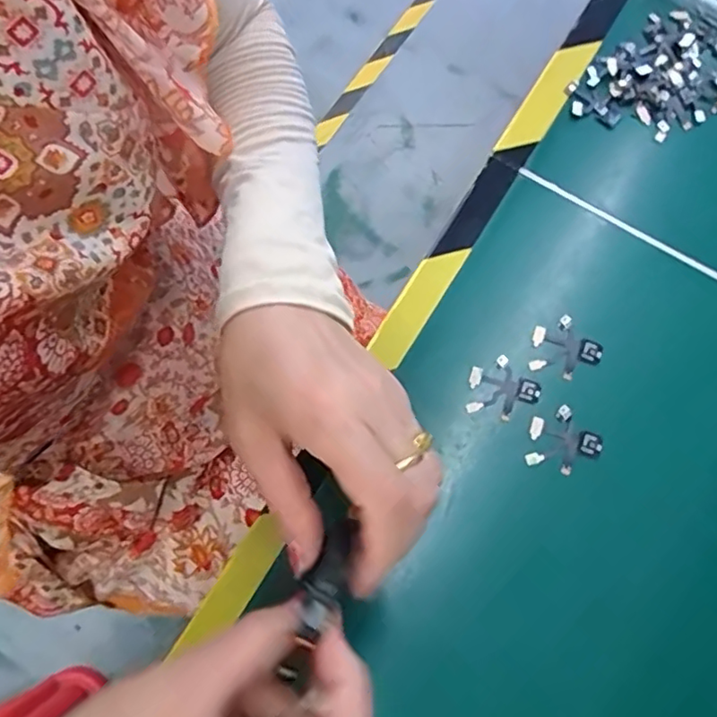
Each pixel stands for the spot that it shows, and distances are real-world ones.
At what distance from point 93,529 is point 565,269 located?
0.322 m

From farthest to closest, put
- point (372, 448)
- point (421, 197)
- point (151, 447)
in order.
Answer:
point (421, 197)
point (151, 447)
point (372, 448)

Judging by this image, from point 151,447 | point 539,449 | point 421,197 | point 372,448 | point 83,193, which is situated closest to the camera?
point 372,448

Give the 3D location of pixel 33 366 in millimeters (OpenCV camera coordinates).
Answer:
(-128, 2, 247)

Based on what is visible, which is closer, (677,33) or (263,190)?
(263,190)

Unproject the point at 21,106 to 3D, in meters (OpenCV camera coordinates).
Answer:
(-0.118, -0.090, 0.215)

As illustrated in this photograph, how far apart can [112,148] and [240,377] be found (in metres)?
0.103

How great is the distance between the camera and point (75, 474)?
37.5cm

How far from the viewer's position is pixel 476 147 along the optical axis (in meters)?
1.134

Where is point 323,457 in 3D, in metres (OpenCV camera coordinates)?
(-0.012, 0.036, 0.218)

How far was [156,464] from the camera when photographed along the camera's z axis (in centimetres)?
41.1

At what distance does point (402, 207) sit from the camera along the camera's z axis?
1162 mm

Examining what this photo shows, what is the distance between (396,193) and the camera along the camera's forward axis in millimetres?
1176

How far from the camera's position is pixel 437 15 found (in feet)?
4.298

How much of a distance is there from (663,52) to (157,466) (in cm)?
41.0

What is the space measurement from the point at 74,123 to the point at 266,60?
139 mm

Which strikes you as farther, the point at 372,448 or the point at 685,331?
the point at 685,331

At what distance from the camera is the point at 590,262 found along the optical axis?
300 mm

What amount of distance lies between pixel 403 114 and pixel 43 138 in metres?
1.086

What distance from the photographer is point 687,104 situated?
31.0 cm

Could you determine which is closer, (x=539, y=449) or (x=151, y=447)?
(x=539, y=449)

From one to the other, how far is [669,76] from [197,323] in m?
0.340

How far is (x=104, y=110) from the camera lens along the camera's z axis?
0.229 metres
